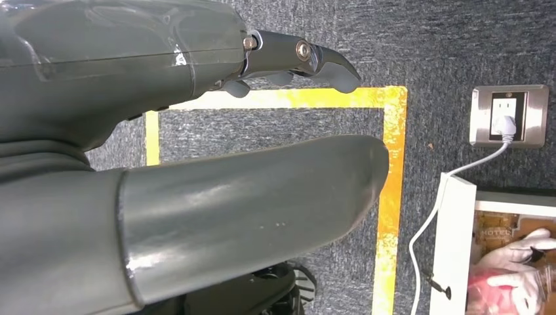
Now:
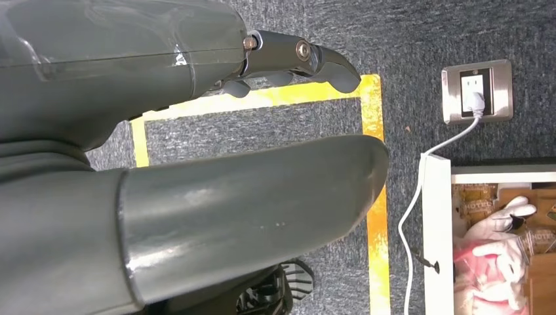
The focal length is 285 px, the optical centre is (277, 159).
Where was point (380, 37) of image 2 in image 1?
[412, 48]
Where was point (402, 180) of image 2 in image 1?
[419, 197]
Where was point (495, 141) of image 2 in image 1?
[521, 168]
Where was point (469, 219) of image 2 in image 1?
[485, 245]
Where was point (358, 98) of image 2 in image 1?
[381, 109]
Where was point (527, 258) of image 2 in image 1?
[544, 294]
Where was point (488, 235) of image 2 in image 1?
[504, 265]
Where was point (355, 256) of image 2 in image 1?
[360, 269]
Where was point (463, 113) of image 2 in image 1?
[491, 136]
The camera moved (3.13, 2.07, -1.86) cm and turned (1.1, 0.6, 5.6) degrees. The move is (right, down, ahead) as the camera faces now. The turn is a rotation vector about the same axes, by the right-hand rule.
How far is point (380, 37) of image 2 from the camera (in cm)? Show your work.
Match in image 1: (412, 48)
Lens distortion: small
Without the rotation = (412, 48) rotated by (-1.1, -0.6, -5.6) degrees = (396, 42)
Shift in x = 396 - 380 = 16 px
Pixels from centre = 396 - 277 = 119 px
Depth = (focal length * move right - pixels from centre * move ahead) / shift = (285 * 3.13 - 119 * (-1.86)) / 16 = (892.05 - (-221.34)) / 16 = 1113.39 / 16 = 69.6 cm
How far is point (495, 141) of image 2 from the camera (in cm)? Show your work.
Match in image 1: (521, 168)
Lens distortion: small
Without the rotation = (521, 168) rotated by (-1.1, -0.6, -5.6) degrees = (516, 150)
Shift in x = 516 - 495 = 21 px
Pixels from centre = 516 - 277 = 239 px
Depth = (focal length * move right - pixels from centre * move ahead) / shift = (285 * 3.13 - 239 * (-1.86)) / 21 = (892.05 - (-444.54)) / 21 = 1336.59 / 21 = 63.6 cm
